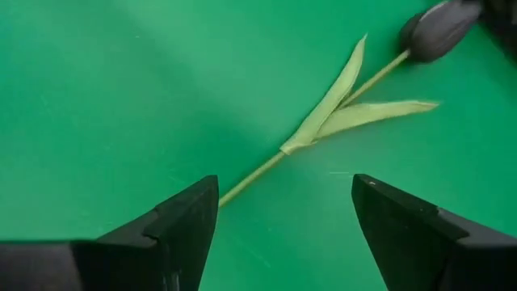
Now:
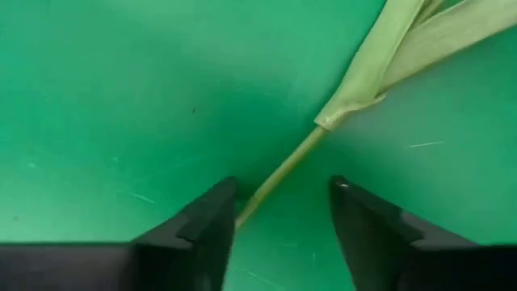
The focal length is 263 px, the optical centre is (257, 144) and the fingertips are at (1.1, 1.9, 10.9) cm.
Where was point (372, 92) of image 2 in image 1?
[310, 140]
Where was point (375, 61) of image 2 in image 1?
[313, 123]
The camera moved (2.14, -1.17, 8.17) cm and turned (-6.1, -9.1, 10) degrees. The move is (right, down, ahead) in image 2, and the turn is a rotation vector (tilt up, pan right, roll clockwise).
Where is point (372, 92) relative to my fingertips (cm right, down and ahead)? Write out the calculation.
Same point in image 1: (310, 140)
Lens distortion: small
With the camera's turn undone = (310, 140) rotated by (6.1, 9.1, -10) degrees = (352, 98)
Disparity in x = 352 - 372 = -20 px
Pixels from centre = 352 - 257 = 95 px
Depth = (focal length × move right - pixels from centre × move ahead) / disparity = (263 × 2.14 - 95 × 8.17) / (-20) = (562.82 - 776.15) / (-20) = -213.33 / (-20) = 10.7 cm
Right of the camera = (x - centre x) × depth / focal length = (372 - 257) × 10.7 / 263 = 4.7 cm
Down from the camera = (y - centre y) × depth / focal length = (92 - 144) × 10.7 / 263 = -2.1 cm
From the fingertips = (right, down, depth) - fingertips = (4.7, -2.1, 10.7) - (1.1, 1.9, 10.9) = (3.6, -4.0, -0.2) cm
Would the fingertips close on that exact spot? no
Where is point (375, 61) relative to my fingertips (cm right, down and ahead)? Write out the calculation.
Same point in image 1: (313, 123)
Lens distortion: small
With the camera's turn undone = (313, 123) rotated by (6.1, 9.1, -10) degrees = (352, 79)
Disparity in x = 352 - 375 = -23 px
Pixels from centre = 352 - 257 = 95 px
Depth = (focal length × move right - pixels from centre × move ahead) / disparity = (263 × 2.14 - 95 × 8.17) / (-23) = (562.82 - 776.15) / (-23) = -213.33 / (-23) = 9.3 cm
Right of the camera = (x - centre x) × depth / focal length = (375 - 257) × 9.3 / 263 = 4.2 cm
Down from the camera = (y - centre y) × depth / focal length = (61 - 144) × 9.3 / 263 = -2.9 cm
From the fingertips = (right, down, depth) - fingertips = (4.2, -2.9, 9.3) - (1.1, 1.9, 10.9) = (3.1, -4.8, -1.6) cm
Would the fingertips close on that exact spot? no
